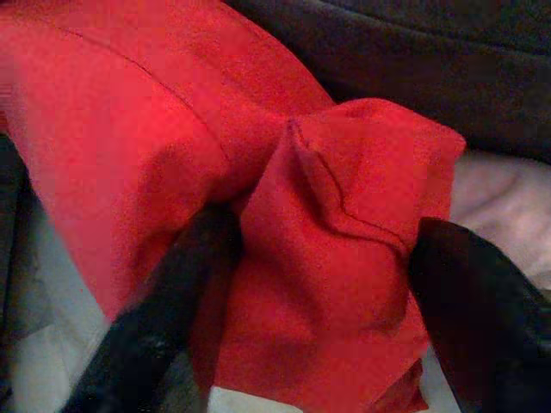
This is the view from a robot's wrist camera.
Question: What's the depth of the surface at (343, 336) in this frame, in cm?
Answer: 8.7 centimetres

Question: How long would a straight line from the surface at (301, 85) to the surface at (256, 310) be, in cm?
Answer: 9.1 centimetres

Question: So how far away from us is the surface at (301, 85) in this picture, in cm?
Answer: 13.8 centimetres

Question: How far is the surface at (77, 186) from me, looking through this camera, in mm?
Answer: 98 millimetres

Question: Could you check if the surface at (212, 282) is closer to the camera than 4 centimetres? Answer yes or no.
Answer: no

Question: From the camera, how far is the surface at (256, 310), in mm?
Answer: 87 millimetres

